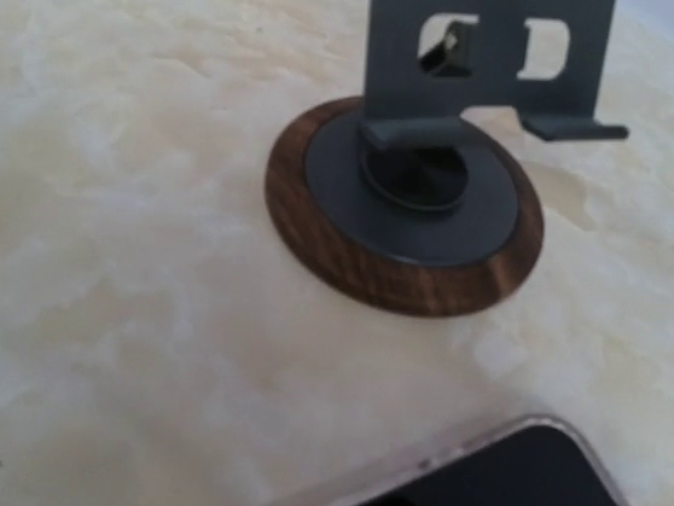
Looking through the camera, point (151,329) is about 16 centimeters away.
The segment joining point (303,414) and point (25,470) has a length of 7 centimeters.
Point (38,437) sits 13 centimeters from the camera.
From the lens, point (303,414) is about 15 centimeters away.
Checking point (102,70) against point (25,470), the one with less depth is point (25,470).
